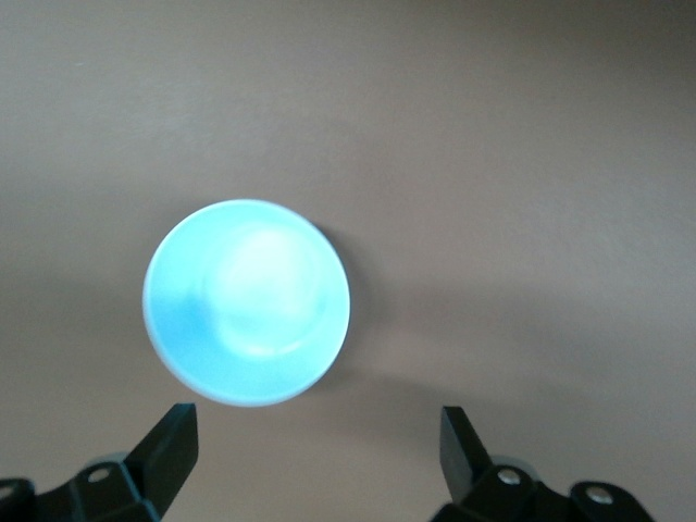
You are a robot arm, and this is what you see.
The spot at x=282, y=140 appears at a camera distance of 0.276 metres.
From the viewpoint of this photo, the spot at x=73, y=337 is 0.295 metres away.
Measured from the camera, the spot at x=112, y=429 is 0.302 metres away.
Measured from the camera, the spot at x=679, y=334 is 0.284 metres away.
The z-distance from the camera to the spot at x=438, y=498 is 0.301 metres.
